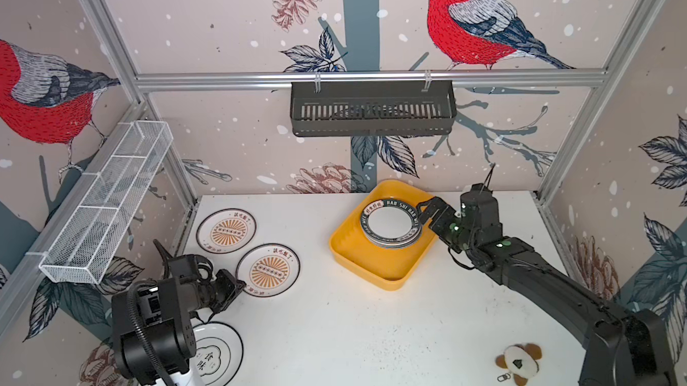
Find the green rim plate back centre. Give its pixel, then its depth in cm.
(384, 244), 105.1 cm
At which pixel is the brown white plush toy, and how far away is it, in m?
(521, 361), 0.845 m
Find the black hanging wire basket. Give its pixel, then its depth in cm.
(334, 109), 95.2 cm
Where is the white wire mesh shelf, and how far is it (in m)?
(93, 224), 0.750 m
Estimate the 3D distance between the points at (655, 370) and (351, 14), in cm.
86.8
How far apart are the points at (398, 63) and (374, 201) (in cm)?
39.5
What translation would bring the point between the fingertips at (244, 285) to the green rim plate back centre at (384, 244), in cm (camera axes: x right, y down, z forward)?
38.6, -11.0, 3.9
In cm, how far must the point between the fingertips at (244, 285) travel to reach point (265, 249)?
12.6
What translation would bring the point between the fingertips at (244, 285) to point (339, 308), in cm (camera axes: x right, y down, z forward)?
26.3, 5.5, -4.2
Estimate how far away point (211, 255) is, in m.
1.070
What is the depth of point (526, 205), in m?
1.208
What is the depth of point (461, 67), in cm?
94.9
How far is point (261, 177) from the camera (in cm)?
121.5
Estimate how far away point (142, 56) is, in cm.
91.2
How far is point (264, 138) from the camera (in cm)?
110.6
